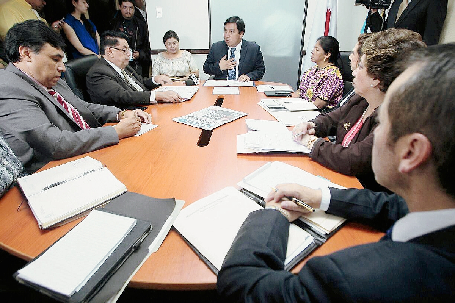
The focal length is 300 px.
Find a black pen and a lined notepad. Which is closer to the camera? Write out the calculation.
Black pen: pixel (67, 180), depth ≈ 80.2 cm
Lined notepad: pixel (79, 253), depth ≈ 56.6 cm
Compare the depths: 56.6 < 80.2
Closer: lined notepad
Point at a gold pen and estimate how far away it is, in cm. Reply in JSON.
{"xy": [298, 202], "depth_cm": 66.1}
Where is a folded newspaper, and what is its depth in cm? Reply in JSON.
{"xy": [209, 117], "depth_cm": 135.4}
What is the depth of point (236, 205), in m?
0.706
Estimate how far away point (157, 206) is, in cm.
71.1
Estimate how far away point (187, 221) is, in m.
0.658
